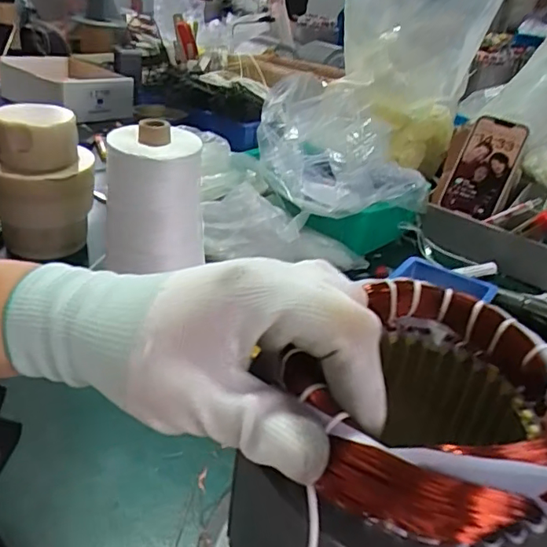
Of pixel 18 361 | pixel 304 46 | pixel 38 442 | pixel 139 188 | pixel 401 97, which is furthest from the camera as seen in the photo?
pixel 304 46

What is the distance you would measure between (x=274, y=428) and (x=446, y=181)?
647mm

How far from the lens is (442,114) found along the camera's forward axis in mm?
844

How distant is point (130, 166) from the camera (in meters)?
0.511

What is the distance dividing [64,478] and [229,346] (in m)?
0.231

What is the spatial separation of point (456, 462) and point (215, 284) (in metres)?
0.106

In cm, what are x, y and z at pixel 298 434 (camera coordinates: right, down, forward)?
(0.9, 5.6, 19.2)

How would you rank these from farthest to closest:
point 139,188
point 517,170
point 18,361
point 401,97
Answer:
point 401,97, point 517,170, point 139,188, point 18,361

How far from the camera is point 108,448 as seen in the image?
0.395 metres

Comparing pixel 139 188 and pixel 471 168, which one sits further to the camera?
pixel 471 168

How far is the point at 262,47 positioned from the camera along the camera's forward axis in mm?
1373

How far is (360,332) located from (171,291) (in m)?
0.076

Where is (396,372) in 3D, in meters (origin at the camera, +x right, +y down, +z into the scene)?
(0.067, 0.054, 0.301)

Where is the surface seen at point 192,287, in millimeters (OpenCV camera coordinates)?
(-32, 5, 216)

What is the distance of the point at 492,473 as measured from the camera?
0.185 meters

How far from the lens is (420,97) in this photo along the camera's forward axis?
32.77 inches

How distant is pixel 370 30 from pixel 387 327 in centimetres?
71.2

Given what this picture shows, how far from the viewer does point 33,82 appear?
1.158 metres

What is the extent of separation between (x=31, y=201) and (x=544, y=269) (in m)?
0.630

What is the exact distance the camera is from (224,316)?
0.683 feet

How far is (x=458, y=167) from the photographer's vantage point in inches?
29.96

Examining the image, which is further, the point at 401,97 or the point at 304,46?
the point at 304,46

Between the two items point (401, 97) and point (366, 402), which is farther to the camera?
point (401, 97)
